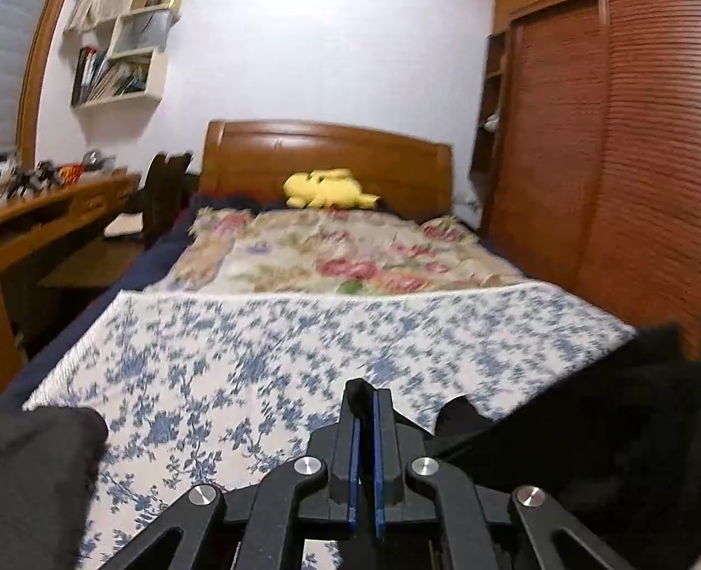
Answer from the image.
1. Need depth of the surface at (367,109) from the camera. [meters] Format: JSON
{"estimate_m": 1.763}
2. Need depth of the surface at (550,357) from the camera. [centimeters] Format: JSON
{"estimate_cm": 61.1}
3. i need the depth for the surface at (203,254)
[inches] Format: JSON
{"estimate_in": 39.2}
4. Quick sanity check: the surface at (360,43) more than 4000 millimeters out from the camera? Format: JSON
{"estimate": false}
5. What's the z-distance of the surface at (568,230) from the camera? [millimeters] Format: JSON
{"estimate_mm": 1117}
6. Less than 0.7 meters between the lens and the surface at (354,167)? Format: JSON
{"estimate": false}
